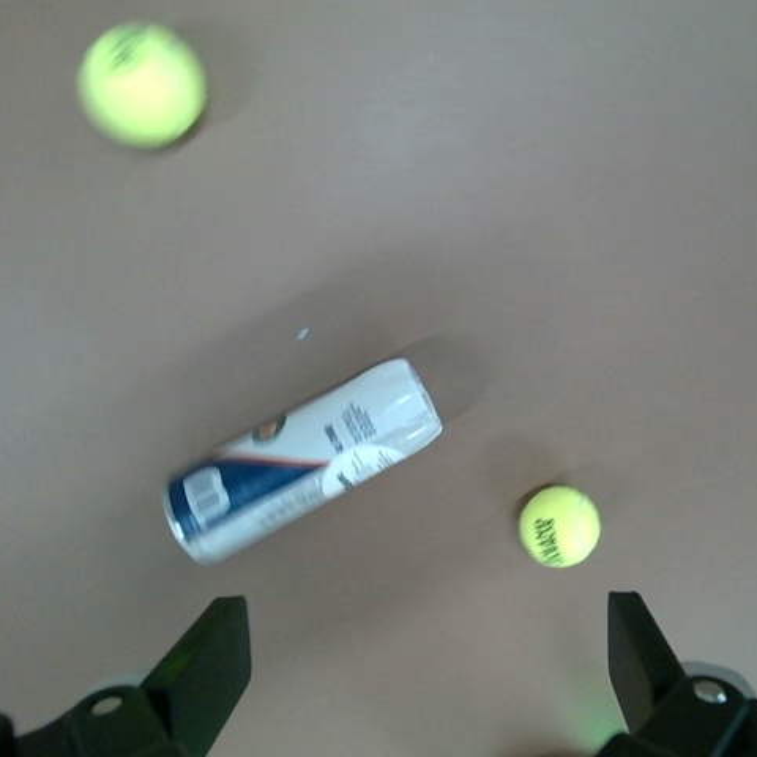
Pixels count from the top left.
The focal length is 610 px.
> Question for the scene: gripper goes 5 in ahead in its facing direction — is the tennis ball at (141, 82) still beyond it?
yes
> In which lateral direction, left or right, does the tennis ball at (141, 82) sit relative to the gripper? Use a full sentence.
For alignment with the tennis ball at (141, 82), the direction of travel is left.
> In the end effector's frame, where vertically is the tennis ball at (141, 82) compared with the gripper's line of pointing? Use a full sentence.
The TCP, moving up or down in the tool frame to center on the tennis ball at (141, 82), needs to go 8.7 in up.
